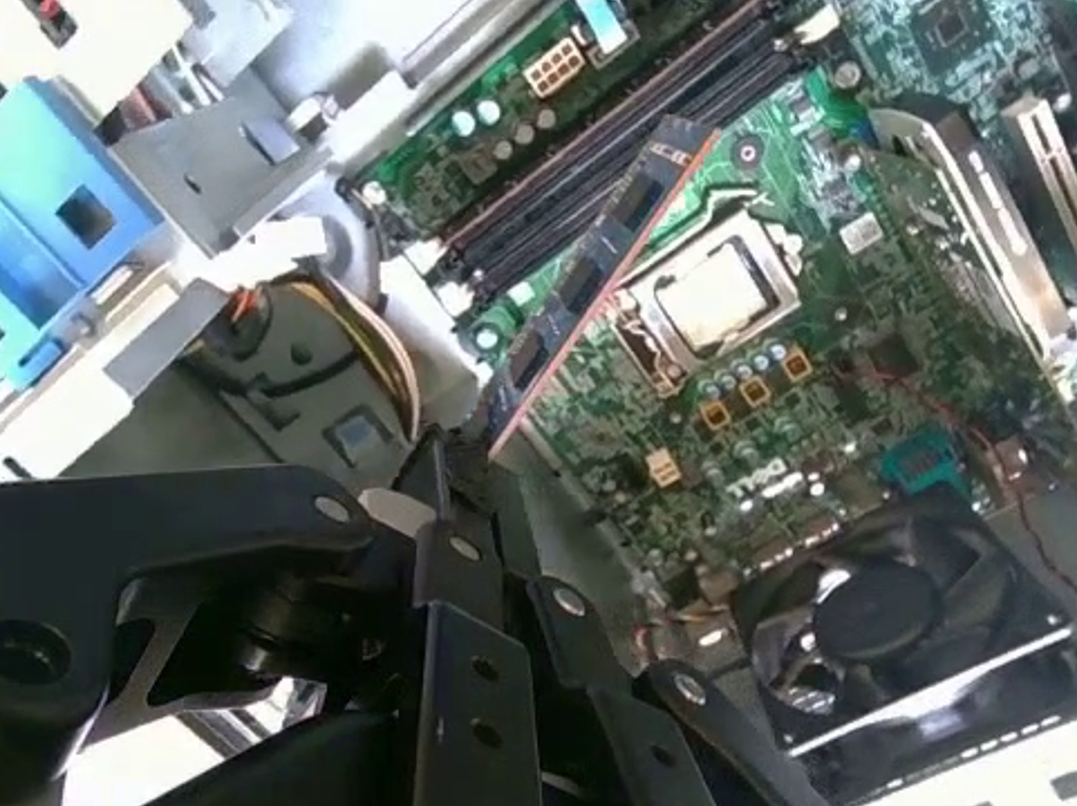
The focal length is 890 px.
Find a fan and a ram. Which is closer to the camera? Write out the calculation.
Fan: pixel (883, 632), depth ≈ 29.7 cm
Ram: pixel (589, 296), depth ≈ 16.4 cm
Comparison: 16.4 < 29.7
Closer: ram
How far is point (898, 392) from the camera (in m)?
0.365
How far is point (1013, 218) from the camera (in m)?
0.263
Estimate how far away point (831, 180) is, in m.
0.325
